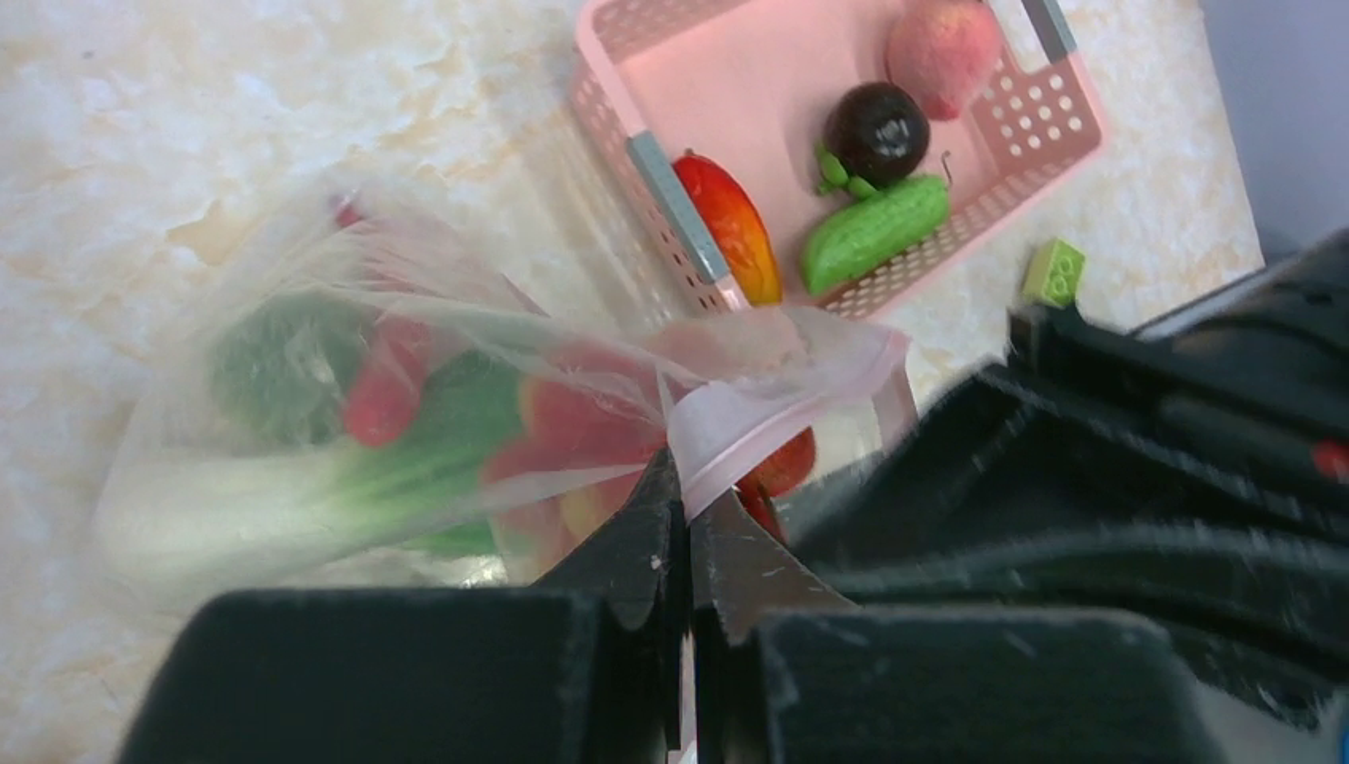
<question>With fingers that open to 1 inch, is the green vegetable seen at (874,229) too wide for the gripper to close around it?</question>
<answer>yes</answer>
<question>For moving the basket seen at (715,78) to the green vegetable seen at (874,229), state the direction in the image: up or down.</question>
<answer>down</answer>
